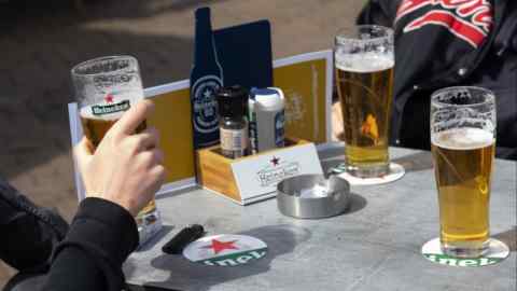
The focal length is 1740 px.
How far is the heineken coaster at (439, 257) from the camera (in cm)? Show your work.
Edges: (421, 251), (509, 252)
Real size ≈ 10.4 cm
Apparent size = √((509 − 421)² + (252 − 251)²) = 88 px
Distance from the camera = focal length × real size ÷ apparent size = 1740 × 10.4 ÷ 88 = 205.6 cm
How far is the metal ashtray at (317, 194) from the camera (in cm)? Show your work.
Edges: (276, 196), (350, 196)
Real size ≈ 9.3 cm
Apparent size = 350 − 276 = 74 px
Distance from the camera = focal length × real size ÷ apparent size = 1740 × 9.3 ÷ 74 = 218.7 cm
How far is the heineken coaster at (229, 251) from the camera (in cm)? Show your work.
Edges: (183, 250), (267, 249)
Real size ≈ 10.0 cm
Apparent size = √((267 − 183)² + (250 − 249)²) = 84 px
Distance from the camera = focal length × real size ÷ apparent size = 1740 × 10.0 ÷ 84 = 207.1 cm
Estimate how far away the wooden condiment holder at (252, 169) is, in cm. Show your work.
Edges: (199, 178), (322, 167)
Real size ≈ 16.0 cm
Apparent size = √((322 − 199)² + (178 − 167)²) = 123 px
Distance from the camera = focal length × real size ÷ apparent size = 1740 × 16.0 ÷ 123 = 226.3 cm
